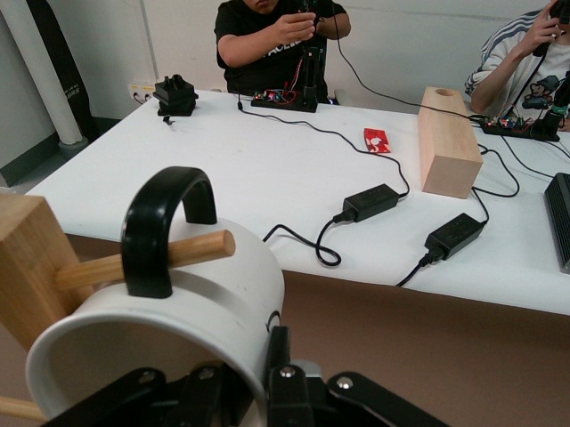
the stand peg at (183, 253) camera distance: 12 centimeters
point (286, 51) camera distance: 113 centimeters
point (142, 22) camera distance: 175 centimeters
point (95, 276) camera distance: 13 centimeters
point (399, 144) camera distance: 89 centimeters
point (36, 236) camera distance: 12 centimeters
